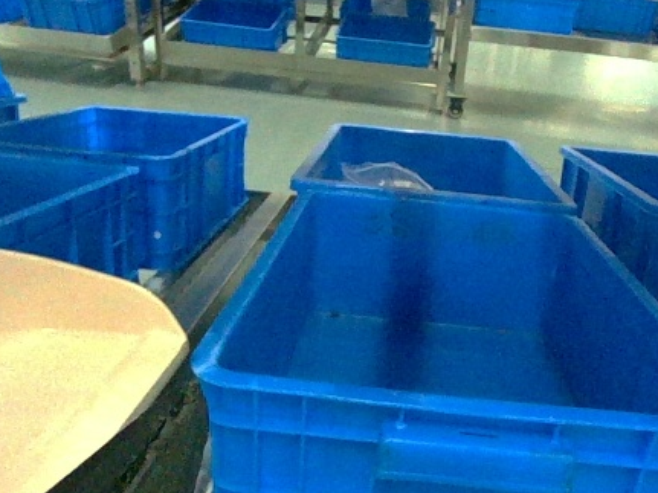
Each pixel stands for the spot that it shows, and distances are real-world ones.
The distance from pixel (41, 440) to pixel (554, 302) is 58.1 centimeters.
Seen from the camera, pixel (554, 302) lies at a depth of 70.2 centimeters.
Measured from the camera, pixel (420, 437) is 32.2 centimeters away.
